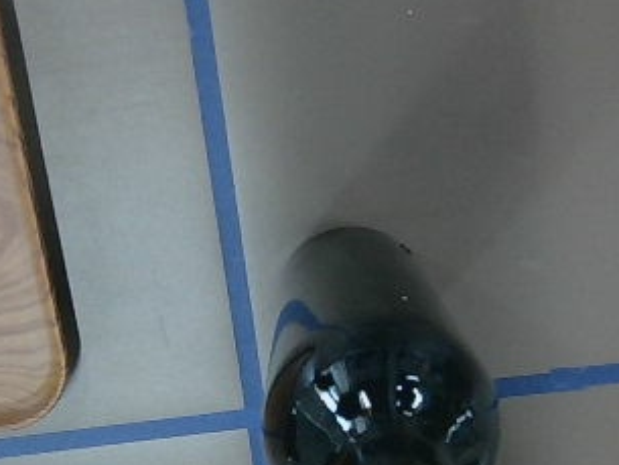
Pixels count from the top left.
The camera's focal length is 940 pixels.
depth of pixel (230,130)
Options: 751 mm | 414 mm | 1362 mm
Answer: 414 mm
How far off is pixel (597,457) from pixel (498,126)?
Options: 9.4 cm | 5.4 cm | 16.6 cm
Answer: 16.6 cm
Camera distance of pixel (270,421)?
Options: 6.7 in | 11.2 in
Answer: 11.2 in
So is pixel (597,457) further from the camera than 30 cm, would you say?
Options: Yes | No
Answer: Yes
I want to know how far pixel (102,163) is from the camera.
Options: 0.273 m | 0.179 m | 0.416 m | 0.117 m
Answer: 0.416 m
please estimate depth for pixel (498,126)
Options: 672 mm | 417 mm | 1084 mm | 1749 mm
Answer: 417 mm
